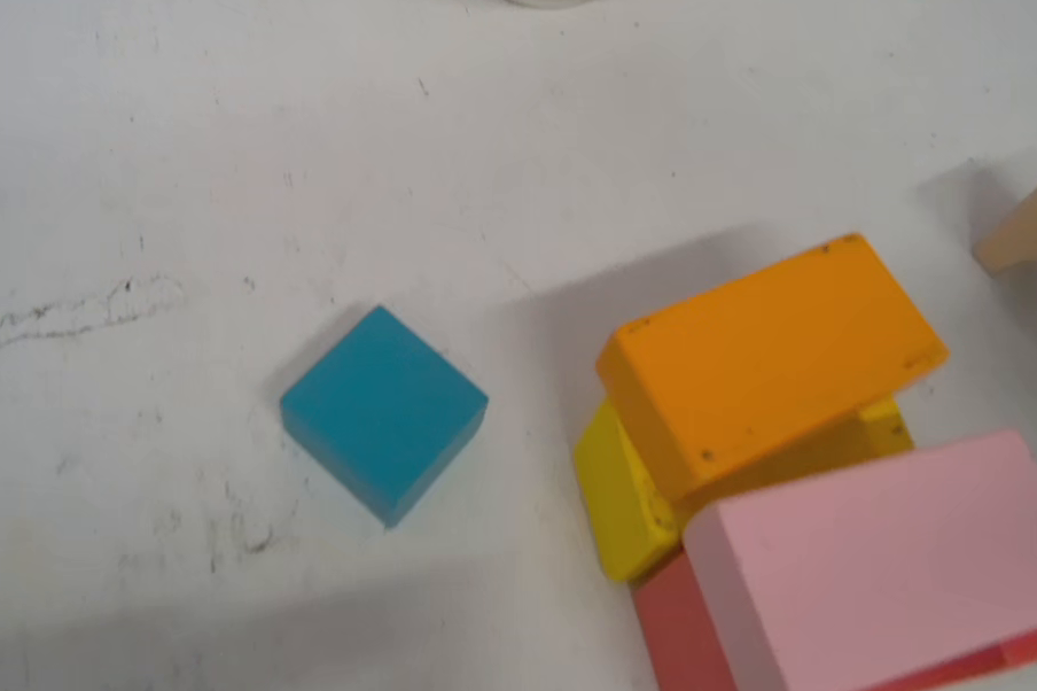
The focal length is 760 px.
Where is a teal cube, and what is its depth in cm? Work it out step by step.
Location: (383, 410)
Edges: (323, 354), (444, 469)
Span in pixels = sqrt((444 - 323)**2 + (469 - 354)**2) = 167 px
Actual span ~ 3.2 cm
Distance from the camera = focal length * actual span / span in pixels = 760 * 3.2 / 167 = 14.6 cm
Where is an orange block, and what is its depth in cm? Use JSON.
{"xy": [764, 364], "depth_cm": 13.5}
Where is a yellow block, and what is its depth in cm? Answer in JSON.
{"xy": [615, 492], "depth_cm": 14.6}
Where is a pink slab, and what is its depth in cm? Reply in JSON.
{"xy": [890, 565], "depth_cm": 12.0}
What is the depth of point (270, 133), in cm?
19.5
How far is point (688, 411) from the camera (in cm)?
12.9
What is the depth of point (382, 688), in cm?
14.1
